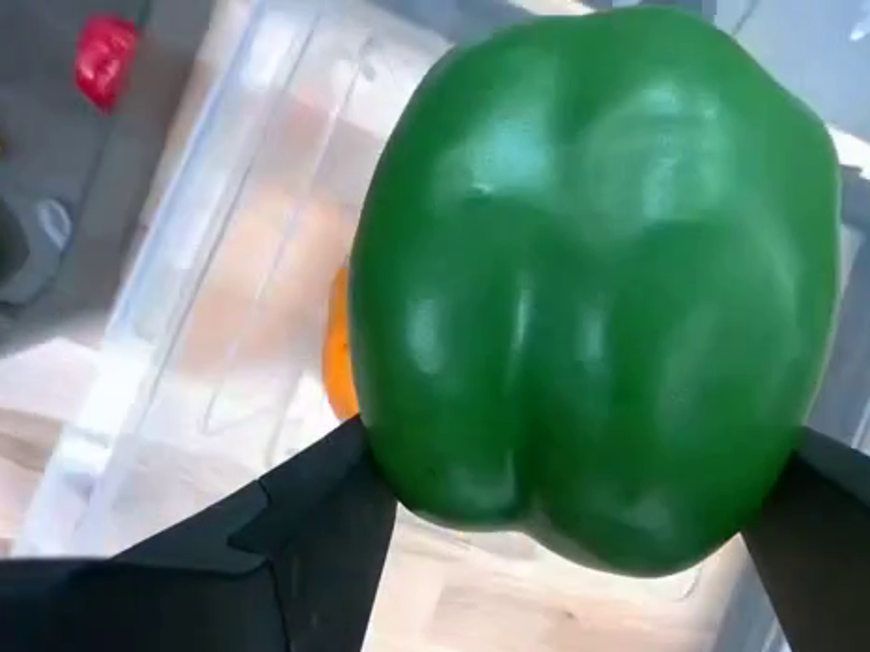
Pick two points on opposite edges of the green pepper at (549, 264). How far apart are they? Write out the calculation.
True size ~ 6.2 cm
Edges: (364, 211), (825, 343)
Size in the image = sqrt((825 - 364)**2 + (343 - 211)**2) = 480 px
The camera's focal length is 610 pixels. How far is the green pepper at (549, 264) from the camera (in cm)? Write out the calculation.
Distance = focal length * true size / size in the image = 610 * 6.2 / 480 = 7.9 cm
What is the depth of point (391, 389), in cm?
7.9
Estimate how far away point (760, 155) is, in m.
0.072
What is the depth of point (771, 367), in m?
0.074
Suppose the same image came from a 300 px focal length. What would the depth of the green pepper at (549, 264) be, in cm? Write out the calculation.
Distance = focal length * true size / size in the image = 300 * 6.2 / 480 = 3.9 cm
